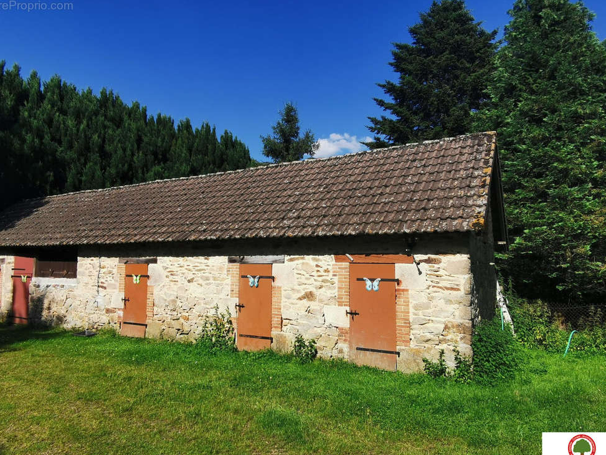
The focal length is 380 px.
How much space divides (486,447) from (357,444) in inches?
61.3

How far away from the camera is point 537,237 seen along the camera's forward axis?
13304 millimetres

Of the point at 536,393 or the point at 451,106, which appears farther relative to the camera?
the point at 451,106

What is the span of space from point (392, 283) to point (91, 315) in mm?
9665

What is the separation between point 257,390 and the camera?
654cm

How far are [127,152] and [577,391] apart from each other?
70.2ft

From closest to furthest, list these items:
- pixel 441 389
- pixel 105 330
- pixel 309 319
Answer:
pixel 441 389 → pixel 309 319 → pixel 105 330

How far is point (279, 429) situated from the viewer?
5080mm

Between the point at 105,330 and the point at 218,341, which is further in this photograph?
the point at 105,330

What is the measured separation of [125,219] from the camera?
12.4m

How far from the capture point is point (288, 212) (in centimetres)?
963

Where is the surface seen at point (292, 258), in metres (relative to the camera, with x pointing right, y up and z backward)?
(-0.25, -0.74, -8.93)

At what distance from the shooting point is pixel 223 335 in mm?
9536

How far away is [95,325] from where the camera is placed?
11.9m

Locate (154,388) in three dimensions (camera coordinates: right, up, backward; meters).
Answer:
(-2.61, -2.82, -6.61)

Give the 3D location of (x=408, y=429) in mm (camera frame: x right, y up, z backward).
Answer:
(1415, -2723, -5134)

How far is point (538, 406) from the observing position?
576cm

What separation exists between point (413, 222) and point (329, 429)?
422 centimetres

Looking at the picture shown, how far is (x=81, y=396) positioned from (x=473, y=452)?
235 inches

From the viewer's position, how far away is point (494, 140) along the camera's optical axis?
8.99m

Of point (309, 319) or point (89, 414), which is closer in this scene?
point (89, 414)

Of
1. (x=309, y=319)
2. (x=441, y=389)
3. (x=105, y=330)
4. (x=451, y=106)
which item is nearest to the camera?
(x=441, y=389)

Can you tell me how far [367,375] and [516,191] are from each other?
1043 centimetres
